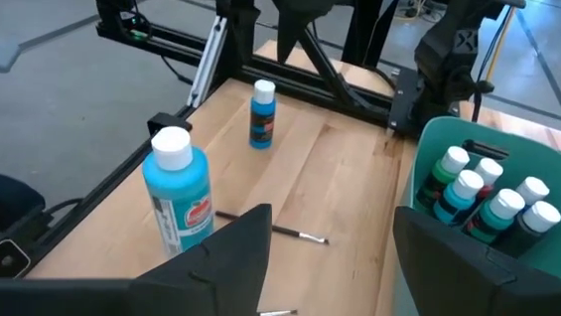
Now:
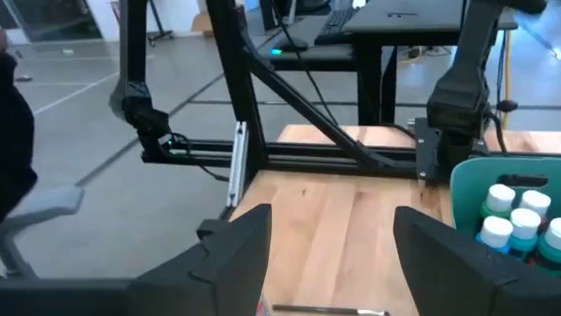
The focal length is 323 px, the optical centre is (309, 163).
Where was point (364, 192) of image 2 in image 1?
[333, 127]
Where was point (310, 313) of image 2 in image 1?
hidden
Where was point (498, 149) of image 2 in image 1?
[469, 119]
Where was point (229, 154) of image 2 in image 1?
[196, 51]
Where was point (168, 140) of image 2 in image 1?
[131, 18]
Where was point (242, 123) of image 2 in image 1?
[222, 19]
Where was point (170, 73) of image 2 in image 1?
out of view
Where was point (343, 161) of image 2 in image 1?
[319, 91]
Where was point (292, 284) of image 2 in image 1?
[240, 196]
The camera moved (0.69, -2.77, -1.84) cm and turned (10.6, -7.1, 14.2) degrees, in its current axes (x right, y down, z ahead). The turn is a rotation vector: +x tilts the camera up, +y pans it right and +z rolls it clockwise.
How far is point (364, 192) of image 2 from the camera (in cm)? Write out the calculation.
Same point in image 1: (333, 127)
Lens distortion: small
Without the rotation = (333, 127) rotated by (-10.6, 7.1, -14.2) degrees = (371, 176)
Parallax in y = 176 − 192 = -16 px
Pixels from centre = 176 − 163 = 13 px
Depth = (focal length × move down − pixels from centre × move ahead) ÷ parallax = (323 × (-2.77) − 13 × (-1.84)) ÷ (-16) = (-894.71 − (-23.92)) ÷ (-16) = -870.79 ÷ (-16) = 54.4 cm
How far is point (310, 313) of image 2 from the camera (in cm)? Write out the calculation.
Same point in image 1: hidden, so can't triangulate
Estimated depth ≈ 38.4 cm
